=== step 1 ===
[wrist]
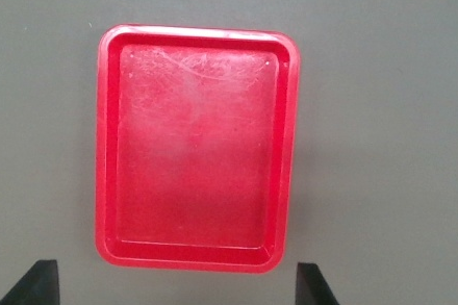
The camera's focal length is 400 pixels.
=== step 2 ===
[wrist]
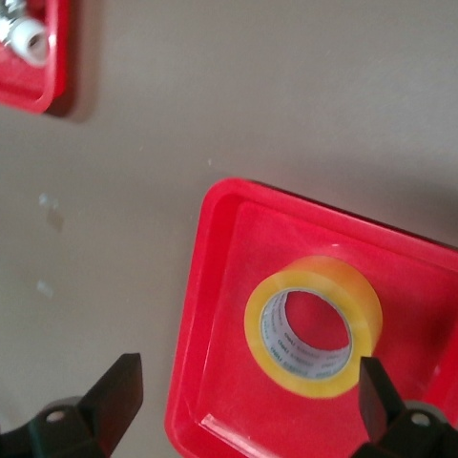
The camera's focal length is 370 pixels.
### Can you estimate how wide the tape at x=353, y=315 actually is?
Around 4.2 inches

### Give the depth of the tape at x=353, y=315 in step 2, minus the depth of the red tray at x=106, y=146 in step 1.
-10.4 inches

